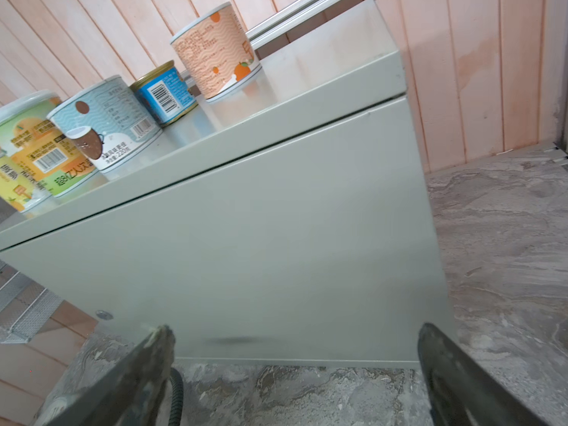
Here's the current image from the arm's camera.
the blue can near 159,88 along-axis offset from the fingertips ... 9.3 inches
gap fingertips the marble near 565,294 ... 15.6 inches
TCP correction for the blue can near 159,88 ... left by 5.6 inches, then up by 2.2 inches
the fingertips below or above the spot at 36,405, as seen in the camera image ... above
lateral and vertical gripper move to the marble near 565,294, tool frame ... right by 13.0 inches, then down by 6.1 inches
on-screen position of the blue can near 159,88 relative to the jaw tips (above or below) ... above
